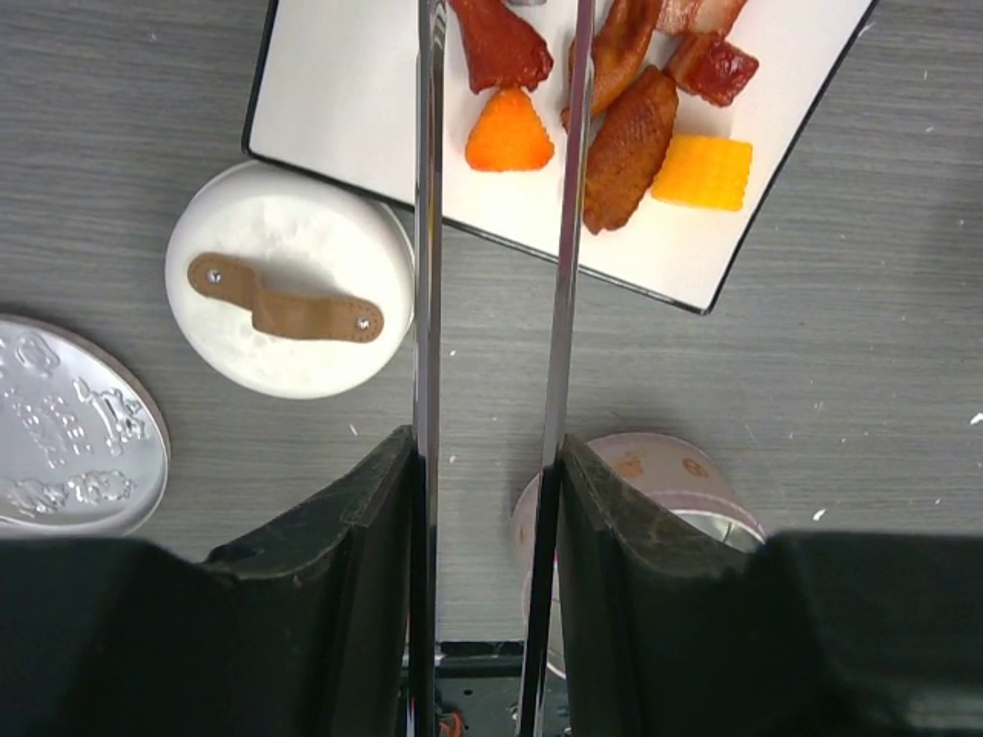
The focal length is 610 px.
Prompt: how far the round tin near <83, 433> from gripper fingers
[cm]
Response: 25.9 cm

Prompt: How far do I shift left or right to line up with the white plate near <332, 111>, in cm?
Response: left: 6.0 cm

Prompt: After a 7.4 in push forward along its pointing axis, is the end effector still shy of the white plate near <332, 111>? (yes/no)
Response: no

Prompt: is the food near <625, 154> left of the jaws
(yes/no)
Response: no

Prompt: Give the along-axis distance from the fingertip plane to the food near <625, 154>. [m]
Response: 0.140 m

